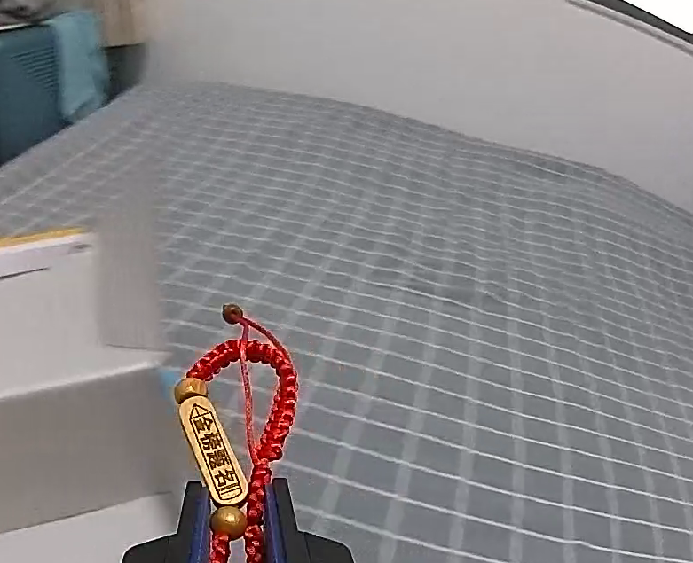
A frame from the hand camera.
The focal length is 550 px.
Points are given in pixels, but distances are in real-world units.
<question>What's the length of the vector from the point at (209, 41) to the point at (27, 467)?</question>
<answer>About 46.0 inches.</answer>
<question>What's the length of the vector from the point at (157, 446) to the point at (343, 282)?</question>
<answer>About 15.3 inches.</answer>
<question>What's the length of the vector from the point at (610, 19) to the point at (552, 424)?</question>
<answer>About 37.9 inches.</answer>
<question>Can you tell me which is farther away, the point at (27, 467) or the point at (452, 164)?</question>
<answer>The point at (452, 164).</answer>
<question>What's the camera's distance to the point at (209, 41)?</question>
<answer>About 47.3 inches.</answer>
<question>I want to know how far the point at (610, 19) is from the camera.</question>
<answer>About 39.7 inches.</answer>
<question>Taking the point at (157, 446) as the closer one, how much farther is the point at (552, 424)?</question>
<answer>About 7.6 inches.</answer>
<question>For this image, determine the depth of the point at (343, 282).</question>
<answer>About 26.6 inches.</answer>
